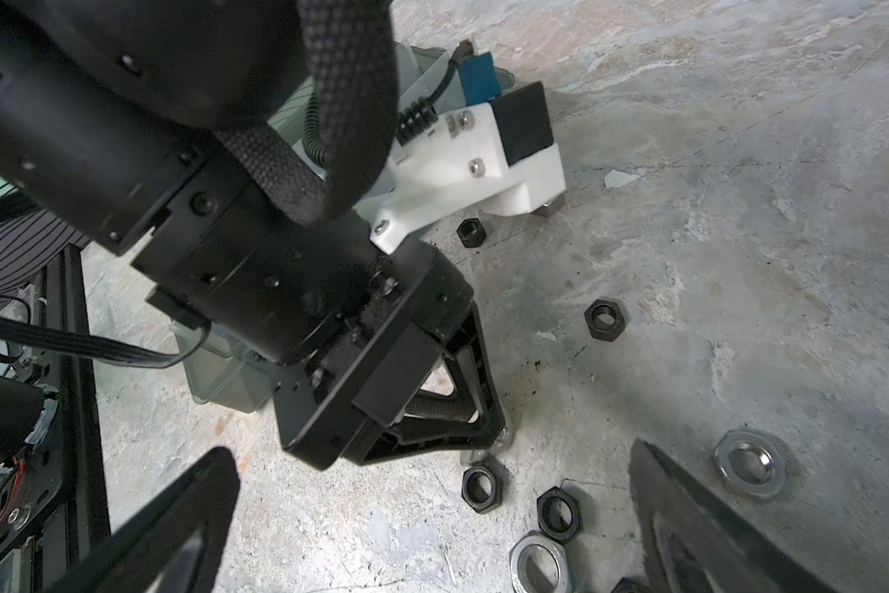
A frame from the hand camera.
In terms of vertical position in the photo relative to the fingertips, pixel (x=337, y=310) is further up.
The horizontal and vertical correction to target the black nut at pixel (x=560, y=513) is 6.0 centimeters to the right and 9.4 centimeters down.
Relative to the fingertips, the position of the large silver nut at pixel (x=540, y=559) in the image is lower.
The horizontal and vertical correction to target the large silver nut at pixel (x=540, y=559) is 4.8 centimeters to the right and 10.2 centimeters down.
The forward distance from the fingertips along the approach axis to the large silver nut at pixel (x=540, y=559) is 3.1 centimeters.
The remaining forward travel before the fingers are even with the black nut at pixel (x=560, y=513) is 4.4 centimeters.
